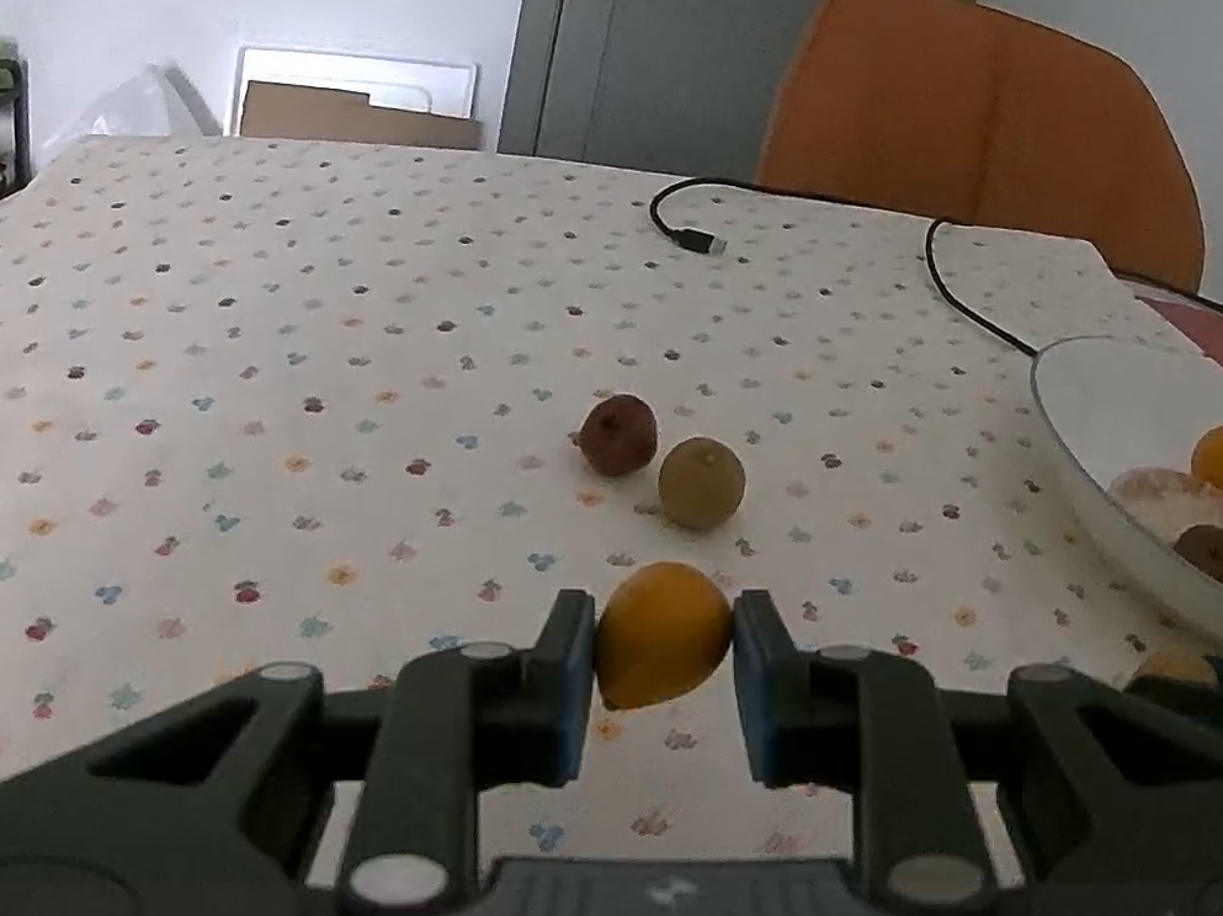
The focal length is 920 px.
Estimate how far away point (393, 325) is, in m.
0.340
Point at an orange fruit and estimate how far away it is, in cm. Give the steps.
Pixel: (668, 619)
Opposite edges: (663, 563), (663, 701)
Size in the image = 701 − 563 = 138 px
Physical size ≈ 2.2 cm
Depth = focal length × physical size ÷ size in the image = 920 × 2.2 ÷ 138 = 14.7 cm
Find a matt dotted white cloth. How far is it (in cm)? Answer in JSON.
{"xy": [217, 409], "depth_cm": 27.3}
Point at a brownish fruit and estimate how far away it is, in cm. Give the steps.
Pixel: (620, 431)
Opposite edges: (585, 456), (655, 414)
Size in the image = √((655 − 585)² + (456 − 414)²) = 82 px
Physical size ≈ 2.5 cm
Depth = focal length × physical size ÷ size in the image = 920 × 2.5 ÷ 82 = 28.0 cm
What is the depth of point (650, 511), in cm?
28.0
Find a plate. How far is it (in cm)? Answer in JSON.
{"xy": [1120, 403], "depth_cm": 37.5}
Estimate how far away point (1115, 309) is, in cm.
55.6
